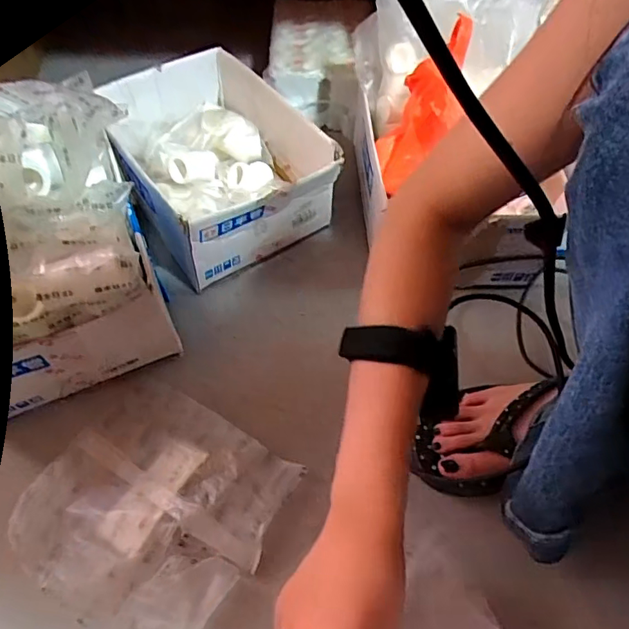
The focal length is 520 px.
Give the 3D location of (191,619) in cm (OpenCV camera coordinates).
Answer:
(-9.4, 23.4, 39.5)

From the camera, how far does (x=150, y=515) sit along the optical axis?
43.3cm

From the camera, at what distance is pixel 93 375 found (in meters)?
0.501

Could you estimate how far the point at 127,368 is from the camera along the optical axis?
0.517 metres

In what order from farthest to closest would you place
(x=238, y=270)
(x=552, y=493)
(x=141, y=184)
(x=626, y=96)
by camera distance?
1. (x=238, y=270)
2. (x=141, y=184)
3. (x=552, y=493)
4. (x=626, y=96)

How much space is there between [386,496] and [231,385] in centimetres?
24.9

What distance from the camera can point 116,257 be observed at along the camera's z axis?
0.388 m

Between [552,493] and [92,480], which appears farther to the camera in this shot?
[92,480]

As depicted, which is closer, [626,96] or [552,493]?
[626,96]

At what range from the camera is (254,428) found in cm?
51.3

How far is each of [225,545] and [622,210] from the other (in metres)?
0.378

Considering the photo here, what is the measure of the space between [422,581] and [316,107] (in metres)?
0.632

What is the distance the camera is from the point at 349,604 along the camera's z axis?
0.300 metres

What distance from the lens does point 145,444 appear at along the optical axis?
1.553ft

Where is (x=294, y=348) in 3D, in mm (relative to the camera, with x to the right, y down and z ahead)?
(-22, 37, 569)

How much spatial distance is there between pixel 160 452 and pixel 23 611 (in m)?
0.153

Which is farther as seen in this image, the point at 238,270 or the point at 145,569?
the point at 238,270

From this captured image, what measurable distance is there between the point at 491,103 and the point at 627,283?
17.9 cm

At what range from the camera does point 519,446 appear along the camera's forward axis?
451mm

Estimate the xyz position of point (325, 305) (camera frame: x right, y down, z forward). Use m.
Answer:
(0.012, -0.011, 0.597)

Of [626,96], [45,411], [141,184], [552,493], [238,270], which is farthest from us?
[238,270]

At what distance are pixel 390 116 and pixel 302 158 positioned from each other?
12.1 centimetres

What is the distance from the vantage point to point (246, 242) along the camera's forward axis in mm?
599
